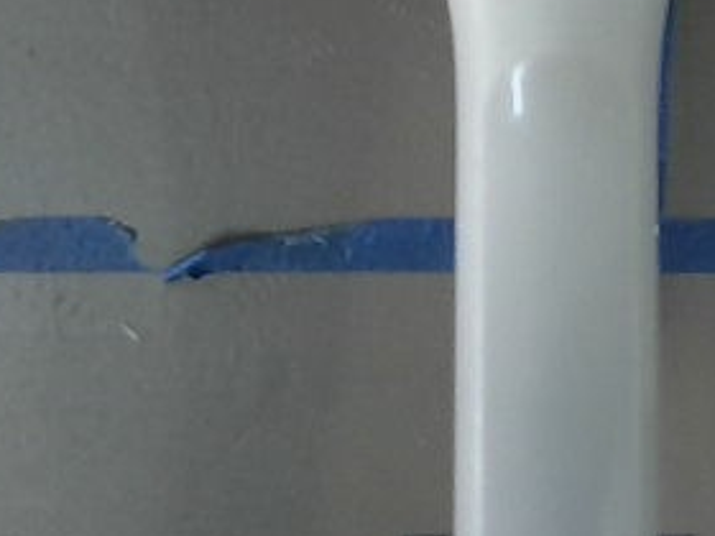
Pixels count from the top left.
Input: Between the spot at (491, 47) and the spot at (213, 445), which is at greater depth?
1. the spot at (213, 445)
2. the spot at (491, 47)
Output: 1. the spot at (213, 445)
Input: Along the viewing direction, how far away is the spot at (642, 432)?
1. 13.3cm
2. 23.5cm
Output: 1. 13.3cm
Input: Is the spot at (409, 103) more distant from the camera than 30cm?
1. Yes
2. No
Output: 2. No
